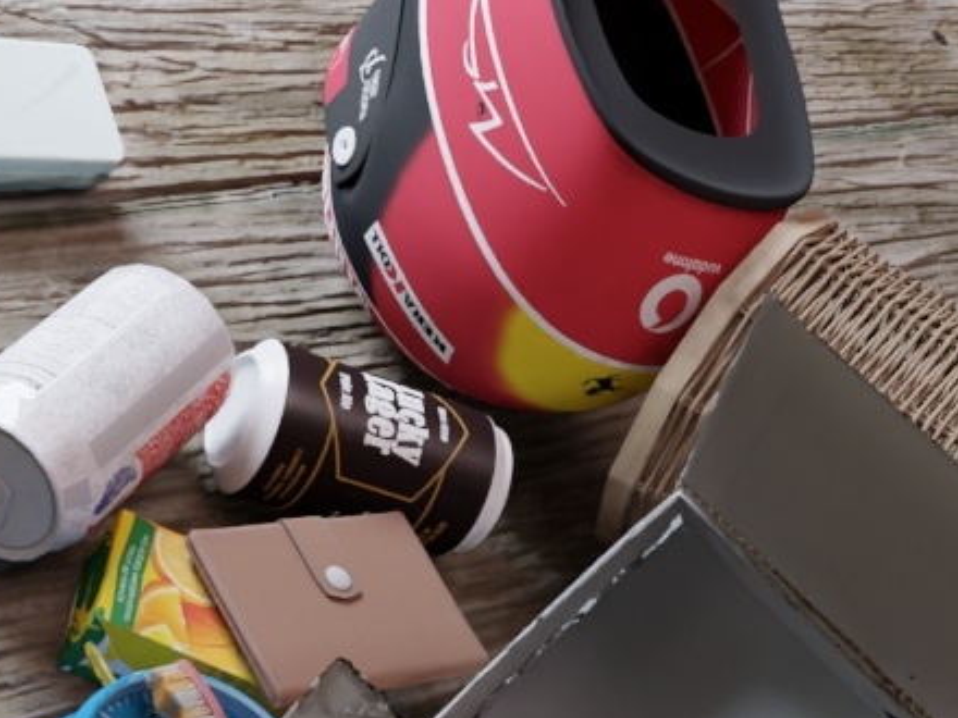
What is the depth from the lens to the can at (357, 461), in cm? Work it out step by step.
Edges: (217, 410), (505, 508)
Real size across the line of sight ≈ 13.8 cm
Size in the image = √((505 - 217)² + (508 - 410)²) = 304 px
Focal length ≈ 2000 px
Distance = focal length × real size / size in the image = 2000 × 13.8 / 304 = 90.8 cm
